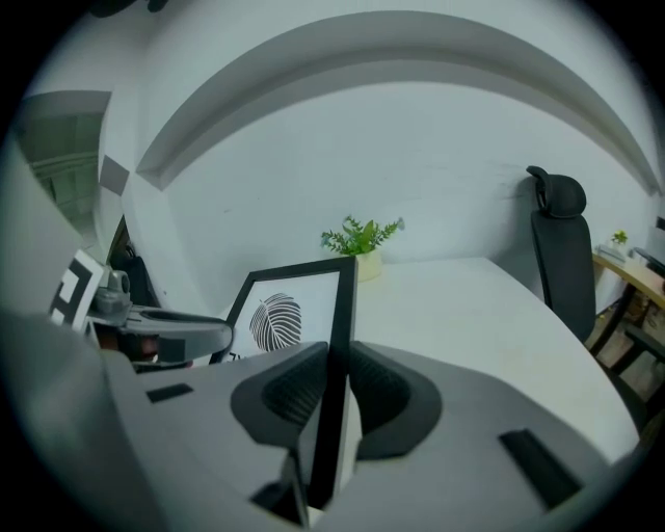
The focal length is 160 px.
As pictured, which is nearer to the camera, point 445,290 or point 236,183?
point 445,290

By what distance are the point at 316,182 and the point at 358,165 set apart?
13.9cm

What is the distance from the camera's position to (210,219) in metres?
0.574

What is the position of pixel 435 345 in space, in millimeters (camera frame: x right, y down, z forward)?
(156, 125, 205)

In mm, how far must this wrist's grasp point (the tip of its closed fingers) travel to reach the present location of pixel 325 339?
21

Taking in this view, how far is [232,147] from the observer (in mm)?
438

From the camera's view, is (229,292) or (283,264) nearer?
(283,264)

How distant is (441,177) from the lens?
1.236 ft

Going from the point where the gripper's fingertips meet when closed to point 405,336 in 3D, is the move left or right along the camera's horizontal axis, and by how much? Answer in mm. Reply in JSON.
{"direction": "right", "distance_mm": 124}

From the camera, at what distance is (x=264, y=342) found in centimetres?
13.7

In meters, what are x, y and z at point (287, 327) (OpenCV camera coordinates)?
(-0.046, 0.059, 0.140)

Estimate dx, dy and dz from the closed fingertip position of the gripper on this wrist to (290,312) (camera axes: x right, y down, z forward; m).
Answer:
(-0.037, -0.007, 0.040)

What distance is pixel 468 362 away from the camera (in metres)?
0.162

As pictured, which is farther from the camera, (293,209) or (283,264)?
(283,264)

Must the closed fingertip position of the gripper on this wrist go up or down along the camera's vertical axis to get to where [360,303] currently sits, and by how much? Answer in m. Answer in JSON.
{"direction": "down", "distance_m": 0.033}

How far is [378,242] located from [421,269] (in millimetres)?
153

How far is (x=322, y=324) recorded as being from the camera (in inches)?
5.21

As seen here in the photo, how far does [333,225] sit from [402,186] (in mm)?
246

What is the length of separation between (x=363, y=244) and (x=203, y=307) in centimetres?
108.2

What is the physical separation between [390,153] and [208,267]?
0.937m

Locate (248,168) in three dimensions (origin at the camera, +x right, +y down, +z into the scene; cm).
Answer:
(-31.1, -34.7, 46.9)

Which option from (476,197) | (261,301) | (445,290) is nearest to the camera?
(261,301)

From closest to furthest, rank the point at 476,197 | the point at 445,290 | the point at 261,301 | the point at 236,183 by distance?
the point at 261,301
the point at 445,290
the point at 476,197
the point at 236,183

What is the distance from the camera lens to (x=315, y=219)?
0.502 m

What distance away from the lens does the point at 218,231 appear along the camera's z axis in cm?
58.8

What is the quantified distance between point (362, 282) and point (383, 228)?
185 millimetres

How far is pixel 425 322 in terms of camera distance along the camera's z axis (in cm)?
25.2
